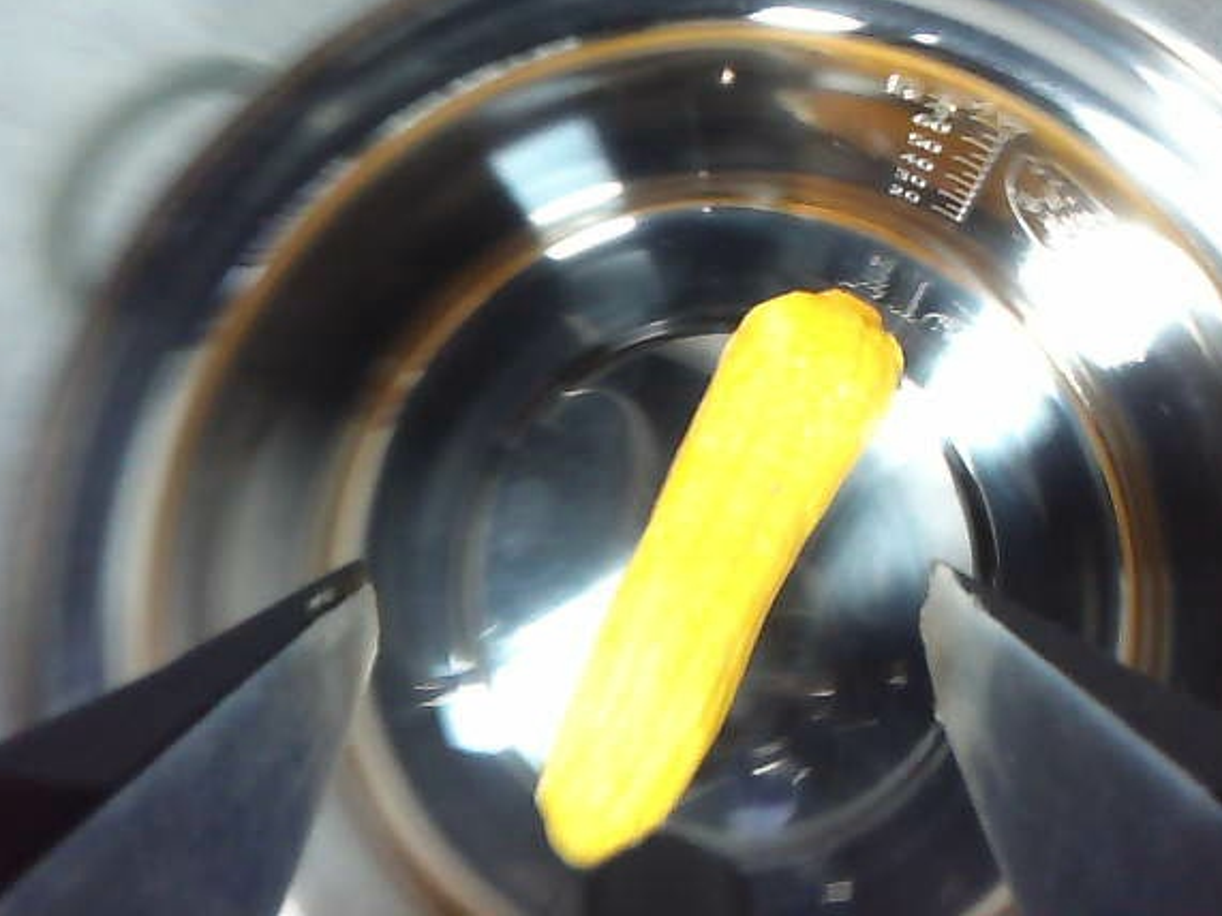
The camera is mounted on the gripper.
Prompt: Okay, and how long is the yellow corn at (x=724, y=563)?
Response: It comes to about 13.5 cm.

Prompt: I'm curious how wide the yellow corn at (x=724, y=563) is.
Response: I'd estimate 3.0 cm.

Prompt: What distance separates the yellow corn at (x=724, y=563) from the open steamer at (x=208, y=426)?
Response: The distance is about 10.6 cm.

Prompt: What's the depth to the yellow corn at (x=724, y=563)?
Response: About 20.0 cm from the camera.

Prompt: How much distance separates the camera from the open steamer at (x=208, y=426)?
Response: The camera is 18.9 cm from the open steamer at (x=208, y=426).

